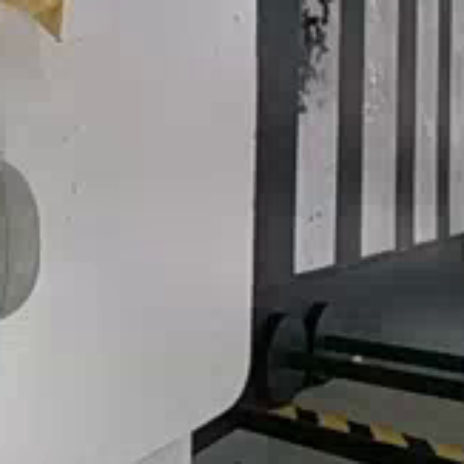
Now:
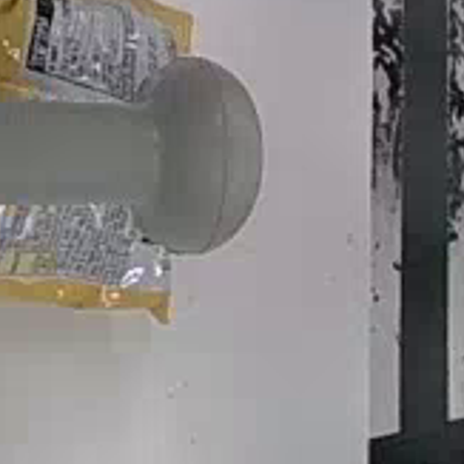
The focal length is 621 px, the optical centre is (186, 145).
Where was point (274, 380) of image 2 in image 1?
[167, 142]
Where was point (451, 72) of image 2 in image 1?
out of view
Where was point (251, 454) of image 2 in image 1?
[147, 212]
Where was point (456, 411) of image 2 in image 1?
[301, 265]
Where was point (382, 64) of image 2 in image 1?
out of view
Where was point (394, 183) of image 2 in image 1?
[251, 54]
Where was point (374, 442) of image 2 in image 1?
hidden
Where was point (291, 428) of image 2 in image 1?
[184, 193]
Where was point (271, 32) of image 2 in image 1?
out of view
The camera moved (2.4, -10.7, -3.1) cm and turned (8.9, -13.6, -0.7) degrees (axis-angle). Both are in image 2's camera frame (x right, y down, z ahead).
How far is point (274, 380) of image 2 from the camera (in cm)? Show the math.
Same point in image 1: (167, 142)
Lens distortion: small
With the camera's turn undone = (167, 142) rotated by (-8.9, 13.6, 0.7) degrees = (317, 241)
Disparity in y = 241 - 380 = -139 px
Pixels from centre = 241 - 145 = 96 px
Depth = (focal length × move down - pixels from centre × move ahead) / disparity = (621 × (-10.7) - 96 × (-3.1)) / (-139) = (-6644.7 - (-297.6)) / (-139) = -6347.1 / (-139) = 45.7 cm
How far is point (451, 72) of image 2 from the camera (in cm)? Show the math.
Same point in image 1: out of view, so can't triangulate
Depth by eye ≈ 237.9 cm
